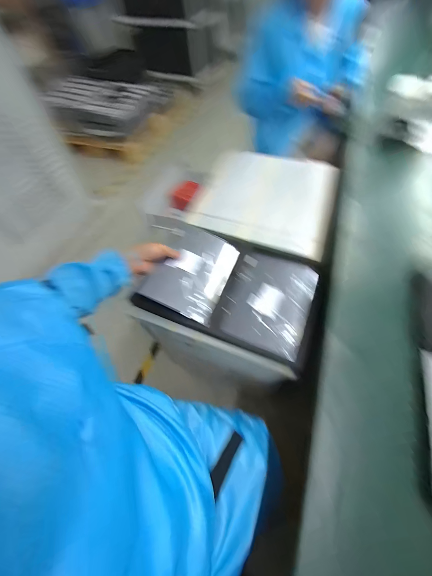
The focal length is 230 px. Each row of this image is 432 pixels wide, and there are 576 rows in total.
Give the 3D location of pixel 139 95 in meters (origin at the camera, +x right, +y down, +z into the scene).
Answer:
(-0.568, -1.431, 1.693)

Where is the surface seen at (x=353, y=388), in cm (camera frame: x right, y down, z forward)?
(23.1, 16.8, 38.3)

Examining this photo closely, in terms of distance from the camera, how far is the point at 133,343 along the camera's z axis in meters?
1.12

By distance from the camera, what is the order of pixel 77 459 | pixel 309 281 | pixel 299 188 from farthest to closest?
pixel 299 188, pixel 309 281, pixel 77 459

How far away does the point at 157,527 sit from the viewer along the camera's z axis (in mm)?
273

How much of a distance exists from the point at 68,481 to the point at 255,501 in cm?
37.8

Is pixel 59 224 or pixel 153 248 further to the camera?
pixel 59 224

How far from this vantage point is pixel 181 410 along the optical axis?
470mm

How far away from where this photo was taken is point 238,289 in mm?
569

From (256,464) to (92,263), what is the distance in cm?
51.5

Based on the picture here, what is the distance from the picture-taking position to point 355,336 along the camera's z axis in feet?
1.37

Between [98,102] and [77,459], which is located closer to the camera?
[77,459]

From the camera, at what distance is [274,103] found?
106.2 centimetres

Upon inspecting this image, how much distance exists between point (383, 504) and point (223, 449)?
254 millimetres

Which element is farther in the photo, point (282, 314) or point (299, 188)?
point (299, 188)

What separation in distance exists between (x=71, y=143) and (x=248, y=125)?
4.605 ft

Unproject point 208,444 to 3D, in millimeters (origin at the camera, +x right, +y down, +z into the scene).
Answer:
(-15, 304, 443)

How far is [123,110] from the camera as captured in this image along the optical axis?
1.67 m

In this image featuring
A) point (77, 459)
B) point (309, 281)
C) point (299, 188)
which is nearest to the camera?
point (77, 459)

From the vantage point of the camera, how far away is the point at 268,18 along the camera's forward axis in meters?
0.94

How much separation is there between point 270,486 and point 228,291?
1.560 feet

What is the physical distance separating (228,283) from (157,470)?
388 millimetres

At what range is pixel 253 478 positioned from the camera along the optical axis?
0.43 m
